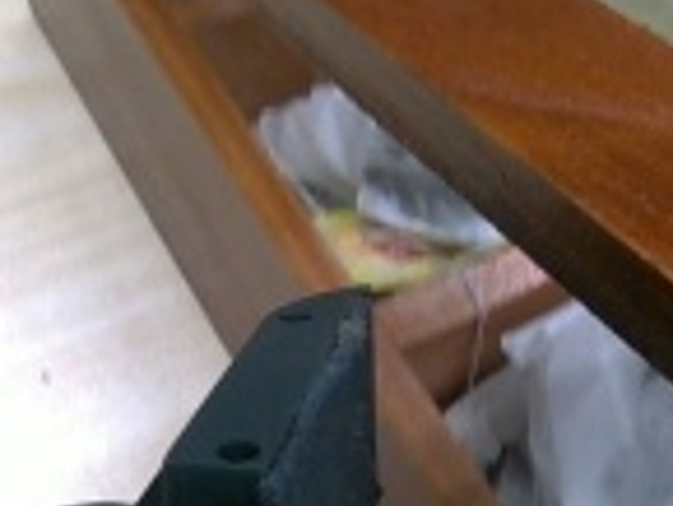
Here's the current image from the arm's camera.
Compute the norm of the vector from the point at column 48, row 25 to the point at column 234, row 392. Give it in cm. Digits only. 15.5
the depth at the point at column 387, row 160? Give it in cm. Digits only. 16.4
What's the depth to the point at column 48, row 25? Give it in cm. Digits only. 22.0
The point at column 266, row 475 — depth? Give it in cm. Digits only. 7.2
What's the straight distance from the point at column 387, row 160 over to the point at column 614, row 48? Give it in cm. Digits only. 7.2
Not the pixel distance, the real one: how far is the point at column 573, row 188 from the point at column 415, row 20? Give it in cm. Digits only. 2.9
